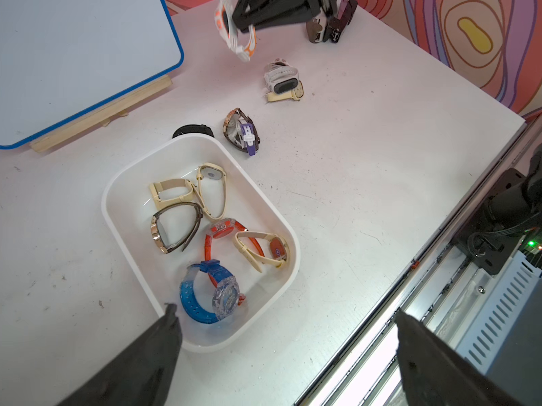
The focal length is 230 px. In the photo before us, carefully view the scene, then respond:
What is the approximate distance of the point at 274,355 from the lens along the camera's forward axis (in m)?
0.282

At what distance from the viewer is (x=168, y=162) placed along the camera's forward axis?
338mm

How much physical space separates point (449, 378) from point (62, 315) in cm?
39.6

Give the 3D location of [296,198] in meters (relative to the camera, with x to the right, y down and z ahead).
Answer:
(0.043, -0.007, 0.364)

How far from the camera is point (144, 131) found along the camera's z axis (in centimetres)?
41.1

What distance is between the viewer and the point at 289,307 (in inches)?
11.92

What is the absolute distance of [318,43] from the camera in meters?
0.518

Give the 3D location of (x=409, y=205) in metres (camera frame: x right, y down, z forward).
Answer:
(0.229, 0.004, 0.361)

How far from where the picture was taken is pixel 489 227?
1.095 feet

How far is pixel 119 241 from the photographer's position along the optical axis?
267 mm

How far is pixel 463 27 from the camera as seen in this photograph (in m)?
0.484

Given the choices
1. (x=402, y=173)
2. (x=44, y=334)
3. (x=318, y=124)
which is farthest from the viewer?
(x=318, y=124)

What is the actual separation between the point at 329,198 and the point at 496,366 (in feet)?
0.961

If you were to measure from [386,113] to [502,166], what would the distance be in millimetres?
229

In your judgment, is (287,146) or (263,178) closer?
(263,178)

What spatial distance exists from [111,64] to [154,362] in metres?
0.417

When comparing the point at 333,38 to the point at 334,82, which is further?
the point at 333,38

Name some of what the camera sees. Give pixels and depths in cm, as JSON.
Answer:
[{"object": "desk", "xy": [363, 176], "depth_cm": 38.1}, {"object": "storage box", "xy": [127, 200], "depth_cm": 32.0}, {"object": "whiteboard", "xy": [47, 63], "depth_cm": 31.3}]
